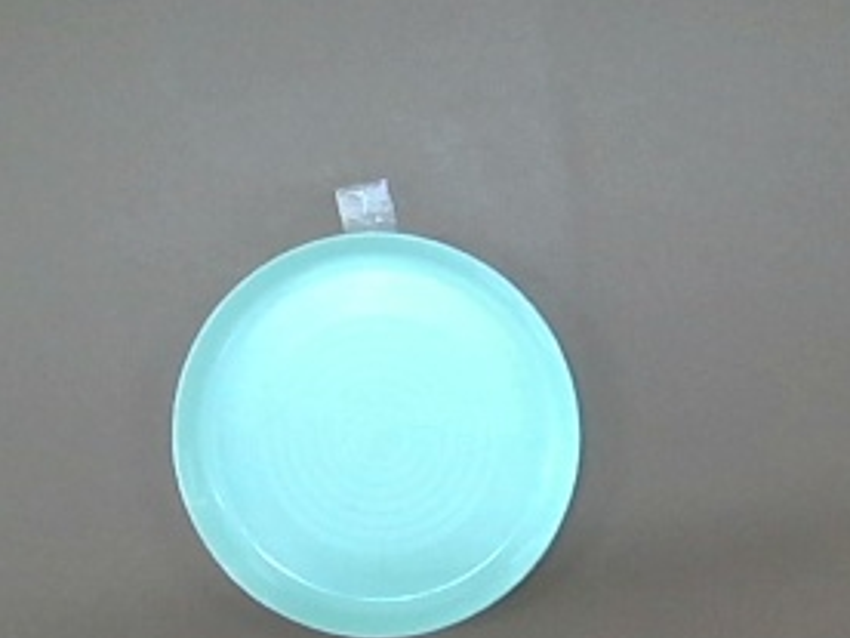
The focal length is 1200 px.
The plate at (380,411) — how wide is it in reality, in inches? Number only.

7.4

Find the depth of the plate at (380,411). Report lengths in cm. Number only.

55.5

